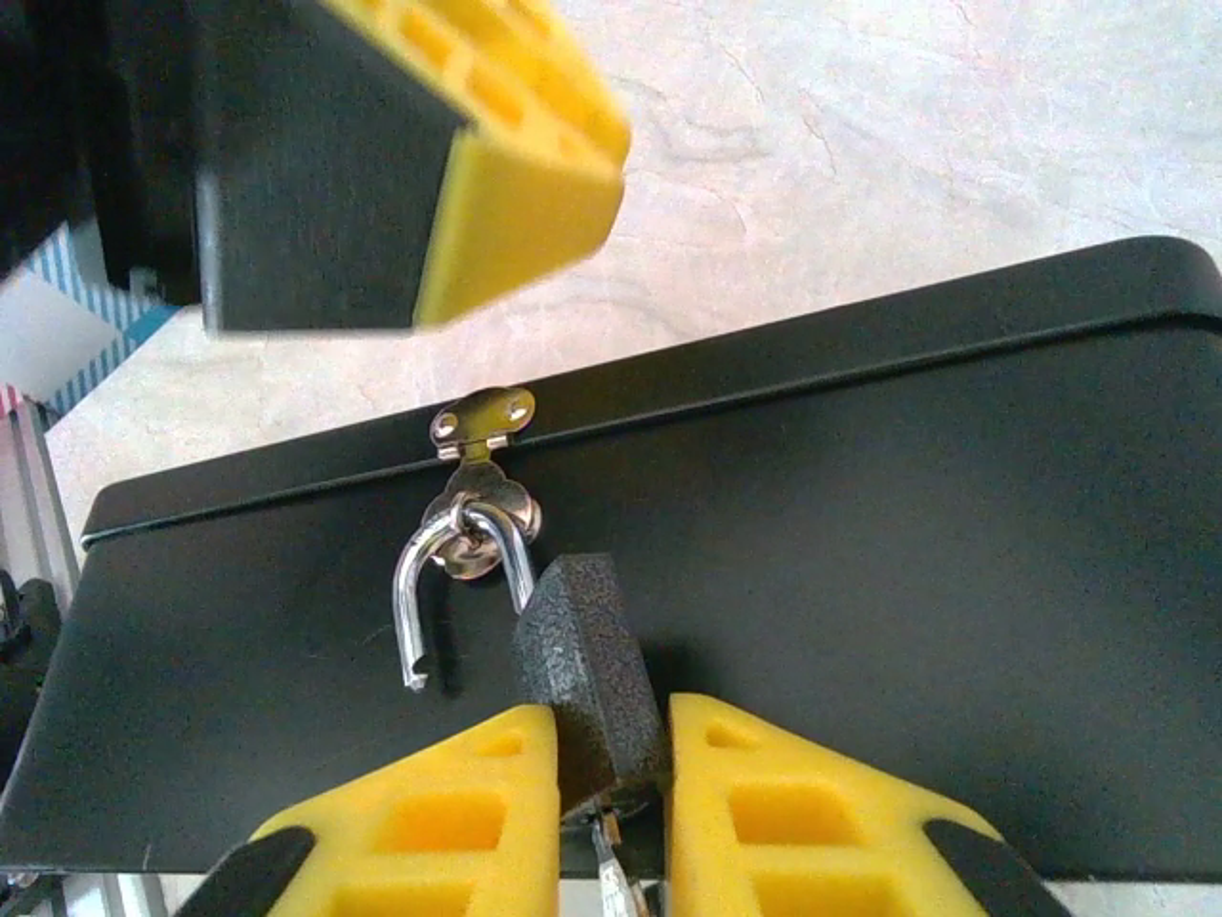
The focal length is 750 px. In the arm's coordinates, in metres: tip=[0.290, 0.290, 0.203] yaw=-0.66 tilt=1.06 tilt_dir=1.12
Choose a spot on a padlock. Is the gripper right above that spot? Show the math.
Padlock: pixel (583, 660)
Where the gripper would land: (614, 744)
Error right in the picture ~ 0.002 m
Error up in the picture ~ 0.007 m
Picture right, in the arm's axes = (cos(yaw), sin(yaw)) = (cos(-0.66), sin(-0.66)) = (0.790, -0.613)
Picture up, in the arm's axes = (-sin(yaw), cos(yaw)) = (0.613, 0.790)
Move = error right * picture right + error up * picture up = 0.002 * (0.790, -0.613) + 0.007 * (0.613, 0.790) = (0.006, 0.004) m
Target = tip + move = (0.290, 0.290) + (0.006, 0.004) = (0.296, 0.294) m
Length of the move = sqrt(0.006**2 + 0.004**2) = 0.007 m
Lined up (within 0.02 m)? 0.007 < 0.02, so yes
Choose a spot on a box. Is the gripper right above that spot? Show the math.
Box: pixel (917, 574)
Where the gripper would land: (614, 744)
Error right in the picture ~ 0.040 m
Error up in the picture ~ 0.021 m
Picture right, in the arm's axes = (cos(yaw), sin(yaw)) = (cos(-0.66), sin(-0.66)) = (0.790, -0.613)
Picture up, in the arm's axes = (-sin(yaw), cos(yaw)) = (0.613, 0.790)
Move = error right * picture right + error up * picture up = 0.040 * (0.790, -0.613) + 0.021 * (0.613, 0.790) = (0.044, -0.008) m
Target = tip + move = (0.290, 0.290) + (0.044, -0.008) = (0.334, 0.282) m
Length of the move = sqrt(0.044**2 + (-0.008)**2) = 0.045 m
Lined up (within 0.02 m)? 0.045 >= 0.02, so no
